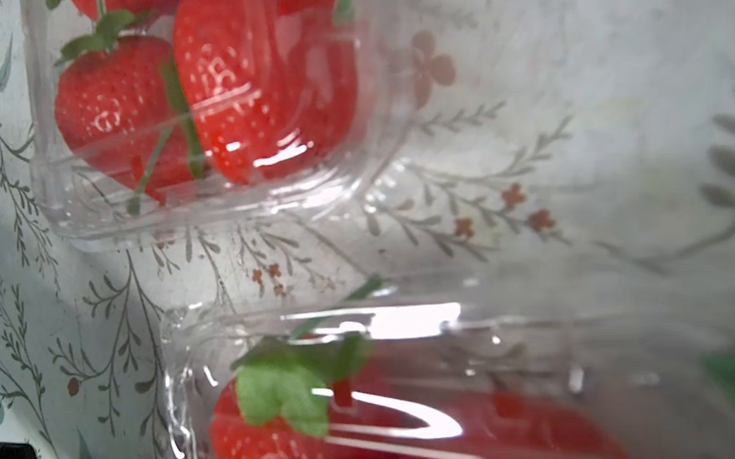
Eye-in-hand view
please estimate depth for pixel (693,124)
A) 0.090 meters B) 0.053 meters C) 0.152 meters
A) 0.090 meters
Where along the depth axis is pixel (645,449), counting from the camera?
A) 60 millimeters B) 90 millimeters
B) 90 millimeters
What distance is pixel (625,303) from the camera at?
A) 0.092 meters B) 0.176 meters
A) 0.092 meters
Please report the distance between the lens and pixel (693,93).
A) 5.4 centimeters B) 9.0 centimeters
B) 9.0 centimeters
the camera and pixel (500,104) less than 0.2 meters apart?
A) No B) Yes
B) Yes
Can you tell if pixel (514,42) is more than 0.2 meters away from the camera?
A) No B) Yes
A) No
